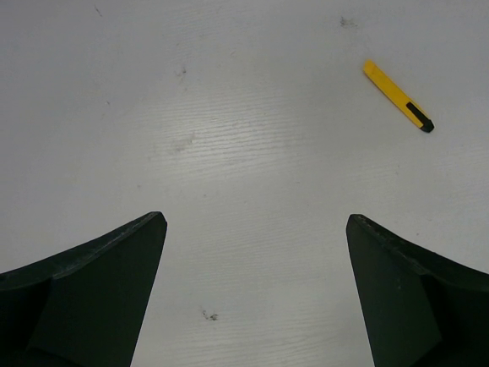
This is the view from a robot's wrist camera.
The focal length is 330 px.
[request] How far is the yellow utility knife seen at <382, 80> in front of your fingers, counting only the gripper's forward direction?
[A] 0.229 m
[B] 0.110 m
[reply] A
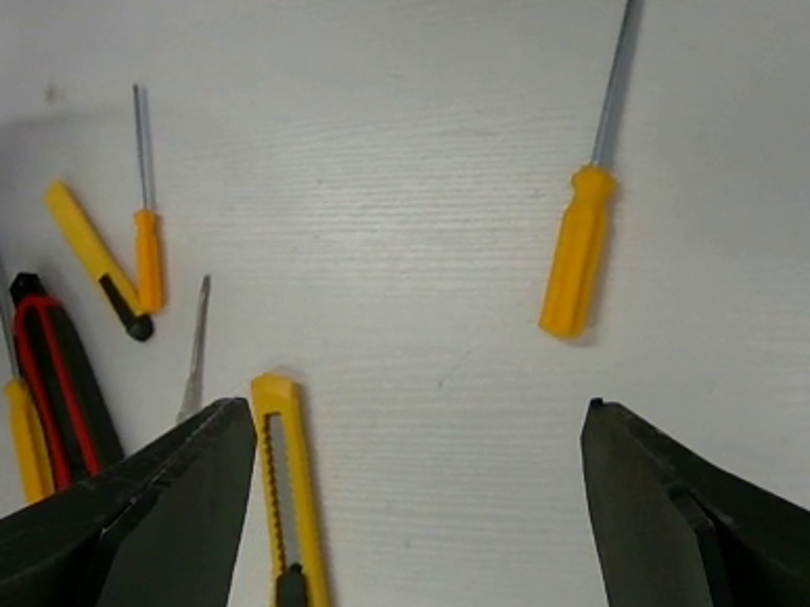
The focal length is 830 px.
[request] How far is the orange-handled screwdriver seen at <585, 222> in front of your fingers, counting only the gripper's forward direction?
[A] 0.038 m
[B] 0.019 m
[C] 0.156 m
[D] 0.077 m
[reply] C
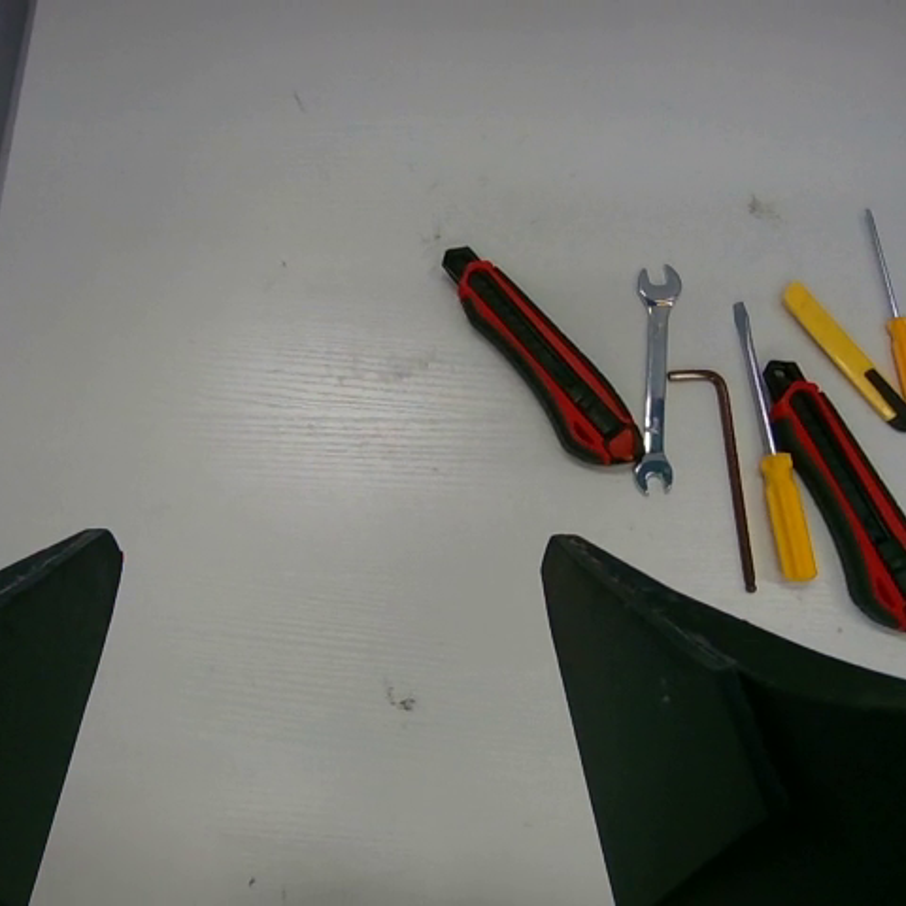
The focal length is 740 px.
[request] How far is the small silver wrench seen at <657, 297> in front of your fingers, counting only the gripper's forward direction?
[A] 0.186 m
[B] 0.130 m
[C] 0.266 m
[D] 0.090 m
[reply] C
